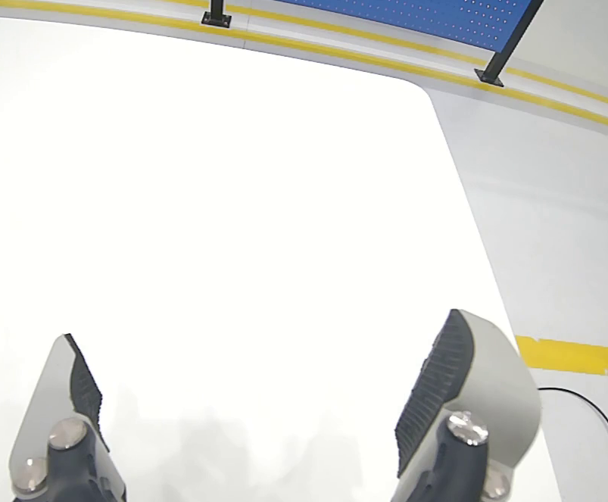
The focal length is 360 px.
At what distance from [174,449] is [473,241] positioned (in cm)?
26.5

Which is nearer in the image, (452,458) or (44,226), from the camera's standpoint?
(452,458)

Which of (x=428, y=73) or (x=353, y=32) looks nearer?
(x=353, y=32)

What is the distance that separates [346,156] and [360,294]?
5.95 inches

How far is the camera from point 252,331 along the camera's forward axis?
0.214 meters

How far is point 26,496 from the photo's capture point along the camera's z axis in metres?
0.067

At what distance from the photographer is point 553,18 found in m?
1.966

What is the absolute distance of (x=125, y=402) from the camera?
173 millimetres

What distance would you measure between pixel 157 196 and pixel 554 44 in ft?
8.329

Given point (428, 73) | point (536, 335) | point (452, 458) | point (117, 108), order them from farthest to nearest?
point (428, 73), point (536, 335), point (117, 108), point (452, 458)

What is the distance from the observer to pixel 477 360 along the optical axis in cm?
8.4

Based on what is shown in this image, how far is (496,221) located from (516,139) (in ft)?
2.215

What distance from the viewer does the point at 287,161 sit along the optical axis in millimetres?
324

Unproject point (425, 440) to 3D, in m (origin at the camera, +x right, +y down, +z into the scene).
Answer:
(0.027, 0.042, 0.080)

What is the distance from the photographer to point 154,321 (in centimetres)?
20.4

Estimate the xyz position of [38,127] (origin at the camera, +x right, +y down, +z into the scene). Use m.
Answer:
(-0.220, -0.103, 0.291)

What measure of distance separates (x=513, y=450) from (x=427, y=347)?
0.515 feet

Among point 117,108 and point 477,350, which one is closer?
point 477,350

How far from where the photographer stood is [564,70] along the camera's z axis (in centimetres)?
216.4

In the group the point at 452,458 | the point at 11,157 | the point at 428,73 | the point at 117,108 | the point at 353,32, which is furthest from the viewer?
the point at 428,73

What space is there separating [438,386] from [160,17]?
183.5 cm

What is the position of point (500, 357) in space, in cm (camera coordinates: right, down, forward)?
(4.6, 2.5, 8.6)

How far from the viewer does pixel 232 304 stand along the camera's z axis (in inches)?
8.77
